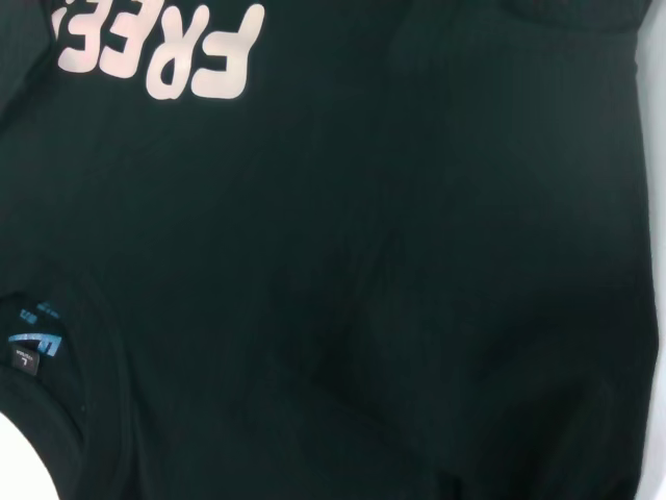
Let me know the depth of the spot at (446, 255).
The range from the camera to the spot at (446, 255) is 22.8 cm.
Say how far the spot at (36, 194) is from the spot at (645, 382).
The direct distance between the spot at (36, 194) and the spot at (645, 382) works out to 32.3 cm.
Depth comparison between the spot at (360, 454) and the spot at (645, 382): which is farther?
Of the spot at (360, 454) and the spot at (645, 382), the one sitting further away is the spot at (360, 454).
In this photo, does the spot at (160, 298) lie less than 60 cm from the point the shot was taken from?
yes
